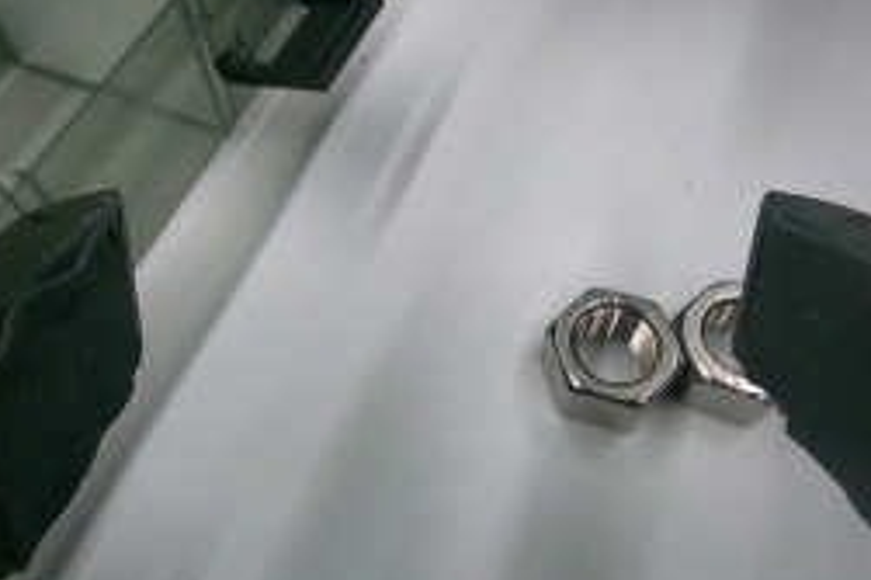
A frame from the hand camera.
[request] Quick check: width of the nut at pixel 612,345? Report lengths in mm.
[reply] Probably around 20 millimetres.
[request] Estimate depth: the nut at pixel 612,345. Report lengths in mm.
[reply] That's 139 millimetres.
